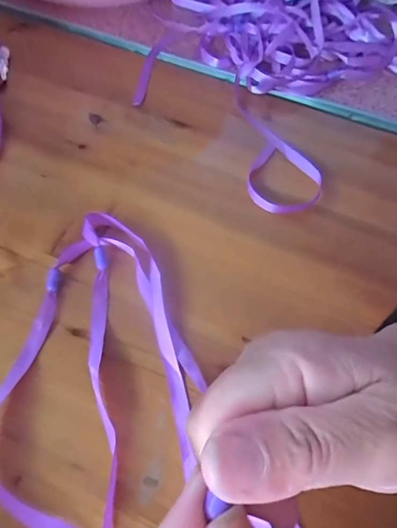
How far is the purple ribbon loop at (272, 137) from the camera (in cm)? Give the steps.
Opposite edges: (234, 89), (320, 194)
True size ≈ 12.5 cm
Size in the image = √((320 − 234)² + (194 − 89)²) = 136 px
Focal length ≈ 380 px
Depth = focal length × true size ÷ size in the image = 380 × 12.5 ÷ 136 = 34.9 cm
